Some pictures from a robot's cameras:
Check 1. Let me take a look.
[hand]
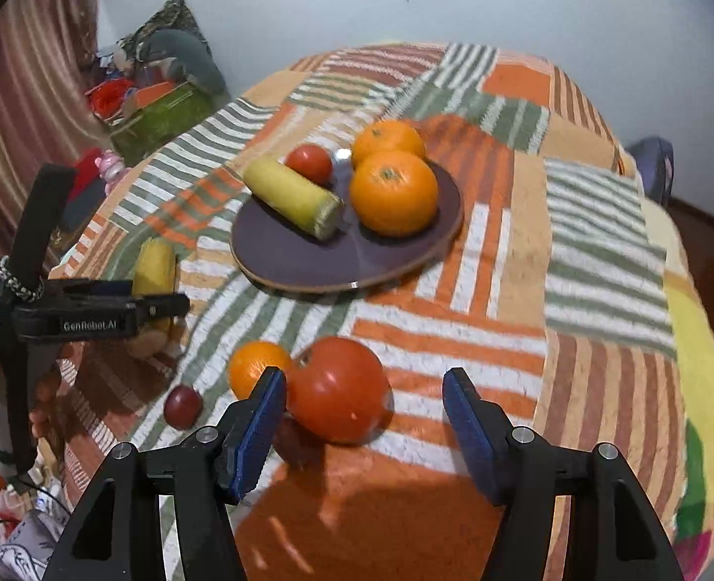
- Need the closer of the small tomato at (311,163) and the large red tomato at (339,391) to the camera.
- The large red tomato is nearer the lens.
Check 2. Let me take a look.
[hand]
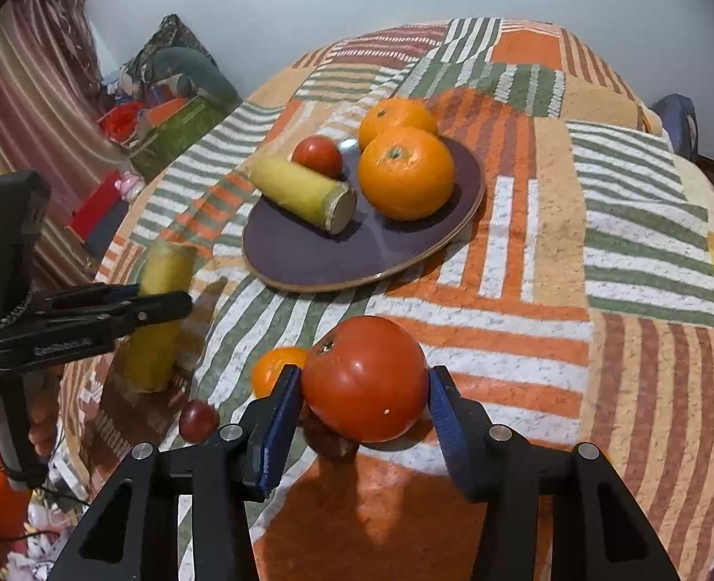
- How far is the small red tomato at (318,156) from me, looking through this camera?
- The camera is 24.4 centimetres from the small red tomato at (318,156).
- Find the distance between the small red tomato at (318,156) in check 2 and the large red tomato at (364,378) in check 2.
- I get 20.8 centimetres.
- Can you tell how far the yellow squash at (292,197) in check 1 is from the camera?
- Somewhere near 23.0 centimetres.
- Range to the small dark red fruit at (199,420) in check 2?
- Roughly 14.3 centimetres from the viewpoint.
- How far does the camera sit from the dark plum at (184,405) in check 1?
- It's 14.7 centimetres away.
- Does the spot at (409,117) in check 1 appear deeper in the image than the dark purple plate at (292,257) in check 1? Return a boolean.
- true
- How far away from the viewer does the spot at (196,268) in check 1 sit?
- Looks like 24.2 centimetres.
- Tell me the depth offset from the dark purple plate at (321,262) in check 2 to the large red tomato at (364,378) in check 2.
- About -10.8 centimetres.
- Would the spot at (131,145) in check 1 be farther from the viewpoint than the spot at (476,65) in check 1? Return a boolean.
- true
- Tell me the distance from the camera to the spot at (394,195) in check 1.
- 19.4 centimetres, roughly.
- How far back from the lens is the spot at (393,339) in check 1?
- The spot at (393,339) in check 1 sits about 17.1 centimetres away.
